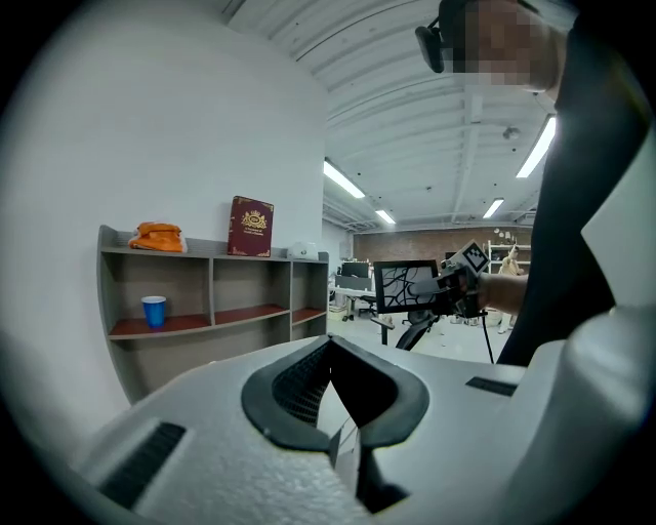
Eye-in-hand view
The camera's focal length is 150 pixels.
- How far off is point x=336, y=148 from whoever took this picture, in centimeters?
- 203.8 centimeters.
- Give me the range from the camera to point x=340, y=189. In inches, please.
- 130.2 inches.
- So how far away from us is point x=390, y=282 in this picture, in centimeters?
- 33.3 centimeters.
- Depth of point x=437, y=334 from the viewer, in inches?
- 94.2 inches.
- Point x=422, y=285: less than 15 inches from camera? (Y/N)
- Y.
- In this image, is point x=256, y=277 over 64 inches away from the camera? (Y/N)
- N.
